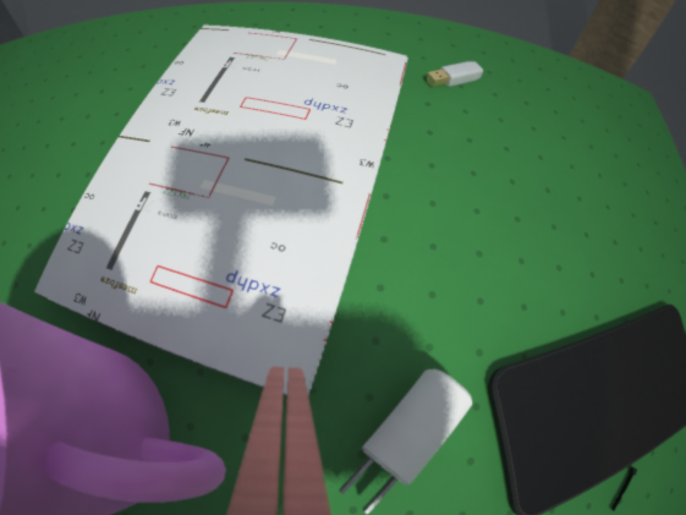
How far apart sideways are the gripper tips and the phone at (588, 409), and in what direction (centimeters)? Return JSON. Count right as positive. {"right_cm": 14.1}
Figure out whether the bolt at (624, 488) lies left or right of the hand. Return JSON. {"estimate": "right"}
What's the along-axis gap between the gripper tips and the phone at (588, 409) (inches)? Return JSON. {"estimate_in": 1.1}
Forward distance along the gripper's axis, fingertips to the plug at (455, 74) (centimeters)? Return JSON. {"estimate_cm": 17.0}
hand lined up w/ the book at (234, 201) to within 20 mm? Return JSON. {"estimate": false}
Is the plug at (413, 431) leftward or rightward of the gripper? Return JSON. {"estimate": "right"}
